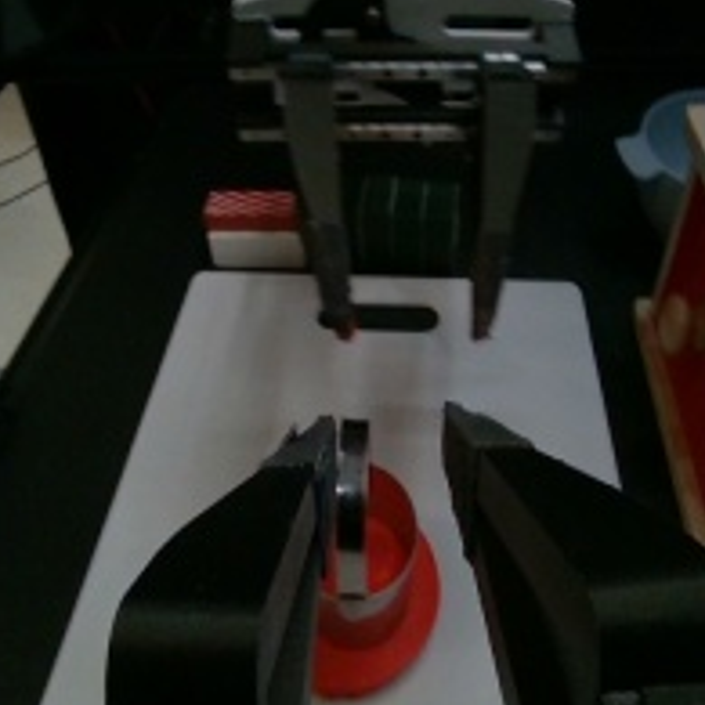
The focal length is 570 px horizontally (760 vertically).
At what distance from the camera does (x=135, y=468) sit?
0.325 metres

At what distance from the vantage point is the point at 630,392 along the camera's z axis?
1.083 ft

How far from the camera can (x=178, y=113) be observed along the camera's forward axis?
594 millimetres

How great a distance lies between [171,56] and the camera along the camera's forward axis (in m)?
0.679

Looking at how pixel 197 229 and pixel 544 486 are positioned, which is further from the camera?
pixel 197 229

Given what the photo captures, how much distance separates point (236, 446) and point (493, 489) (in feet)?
0.794

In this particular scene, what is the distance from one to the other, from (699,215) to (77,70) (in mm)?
681

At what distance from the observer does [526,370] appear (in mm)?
346

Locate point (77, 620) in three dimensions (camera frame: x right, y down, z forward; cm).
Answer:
(-13.4, 9.8, 27.3)

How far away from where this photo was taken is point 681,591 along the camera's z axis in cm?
7.1

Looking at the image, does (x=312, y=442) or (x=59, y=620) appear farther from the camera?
(x=59, y=620)

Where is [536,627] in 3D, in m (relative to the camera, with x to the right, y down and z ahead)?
(0.036, 0.040, 0.107)

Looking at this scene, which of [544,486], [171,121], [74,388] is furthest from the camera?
[171,121]

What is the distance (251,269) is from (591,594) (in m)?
0.378

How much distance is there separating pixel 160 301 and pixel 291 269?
9.6 cm

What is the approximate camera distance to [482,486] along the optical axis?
0.370 ft

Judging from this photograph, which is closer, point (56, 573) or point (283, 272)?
point (56, 573)

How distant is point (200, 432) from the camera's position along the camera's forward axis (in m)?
0.338

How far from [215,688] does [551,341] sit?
12.81 inches

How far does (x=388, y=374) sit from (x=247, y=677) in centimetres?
28.8

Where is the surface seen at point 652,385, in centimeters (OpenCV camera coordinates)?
(17.5, 1.4, 32.6)

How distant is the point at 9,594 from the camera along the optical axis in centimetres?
28.2

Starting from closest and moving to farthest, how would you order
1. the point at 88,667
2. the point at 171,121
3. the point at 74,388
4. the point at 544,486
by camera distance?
the point at 544,486
the point at 88,667
the point at 74,388
the point at 171,121
